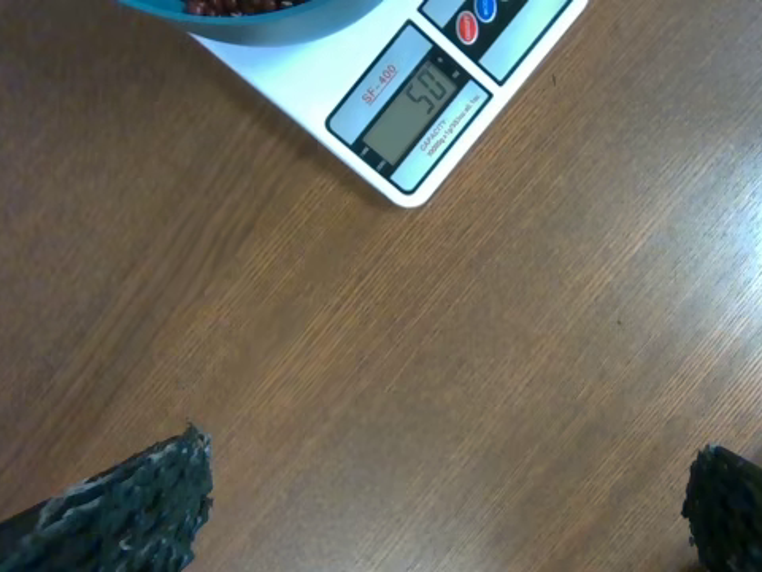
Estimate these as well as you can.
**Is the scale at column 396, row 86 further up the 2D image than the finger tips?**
yes

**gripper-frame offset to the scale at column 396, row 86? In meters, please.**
0.031m to the left, 0.049m up, 0.203m forward

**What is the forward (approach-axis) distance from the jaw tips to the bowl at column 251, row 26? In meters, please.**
0.137m

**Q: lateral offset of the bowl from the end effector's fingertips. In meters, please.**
0.074m to the left

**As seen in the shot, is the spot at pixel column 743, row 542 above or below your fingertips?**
below

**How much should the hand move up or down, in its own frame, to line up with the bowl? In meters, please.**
0.075m up

